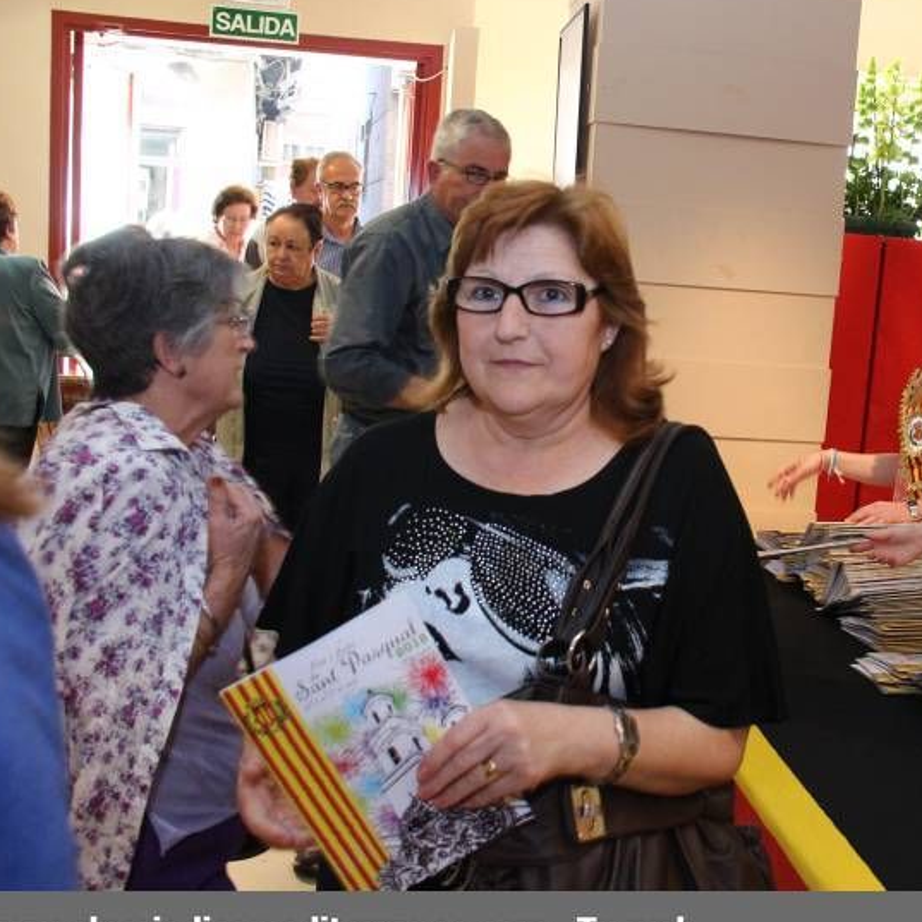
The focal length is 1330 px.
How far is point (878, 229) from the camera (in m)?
4.383
